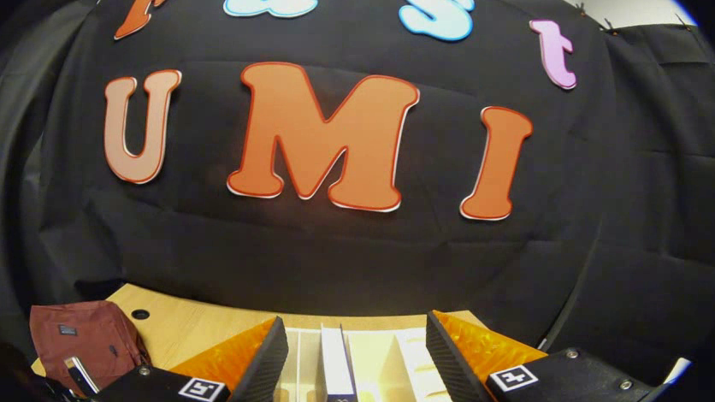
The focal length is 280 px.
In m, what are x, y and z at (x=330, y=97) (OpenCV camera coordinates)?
(-0.056, -0.253, 0.550)

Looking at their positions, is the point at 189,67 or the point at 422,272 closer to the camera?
the point at 189,67

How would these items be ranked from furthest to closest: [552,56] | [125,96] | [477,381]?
[552,56]
[125,96]
[477,381]

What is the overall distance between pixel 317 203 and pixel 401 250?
24.3cm

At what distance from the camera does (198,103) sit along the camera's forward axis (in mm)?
504

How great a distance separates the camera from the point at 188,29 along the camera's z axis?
44.8 cm

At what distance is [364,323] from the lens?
2.227 feet

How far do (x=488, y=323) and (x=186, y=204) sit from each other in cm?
102.1

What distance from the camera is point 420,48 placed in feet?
1.83

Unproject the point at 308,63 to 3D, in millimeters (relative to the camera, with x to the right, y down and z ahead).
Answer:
(-105, -344, 530)

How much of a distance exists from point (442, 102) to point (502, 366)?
2.070 ft

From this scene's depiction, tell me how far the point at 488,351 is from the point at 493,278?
0.78 m

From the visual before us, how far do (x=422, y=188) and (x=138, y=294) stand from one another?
0.85 metres

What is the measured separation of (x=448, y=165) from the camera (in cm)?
62.7

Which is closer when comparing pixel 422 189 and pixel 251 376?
pixel 251 376

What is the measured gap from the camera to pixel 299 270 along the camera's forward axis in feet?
2.06

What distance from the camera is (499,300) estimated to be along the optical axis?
78.5 cm

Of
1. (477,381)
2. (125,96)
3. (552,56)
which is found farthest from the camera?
(552,56)

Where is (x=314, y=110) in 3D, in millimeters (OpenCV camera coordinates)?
(-90, -216, 546)

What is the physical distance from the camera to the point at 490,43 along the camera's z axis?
1.910ft

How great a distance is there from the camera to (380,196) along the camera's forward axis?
60.7 cm

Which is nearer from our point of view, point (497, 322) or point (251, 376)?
point (251, 376)

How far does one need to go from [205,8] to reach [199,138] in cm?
40.4
